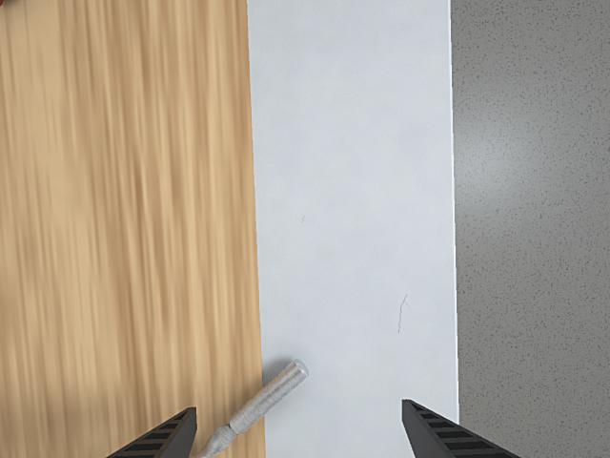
In camera coordinates, the point at x=522, y=183 has a depth of 41.0 inches.
In camera coordinates, the point at x=66, y=242 has a depth of 7.4 inches.
In camera coordinates, the point at x=478, y=67 has a depth of 39.7 inches.
In camera coordinates, the point at x=445, y=69 has a depth of 7.5 inches.
In camera coordinates, the point at x=446, y=197 has a depth of 7.7 inches.
In camera coordinates, the point at x=512, y=405 has a depth of 43.2 inches.
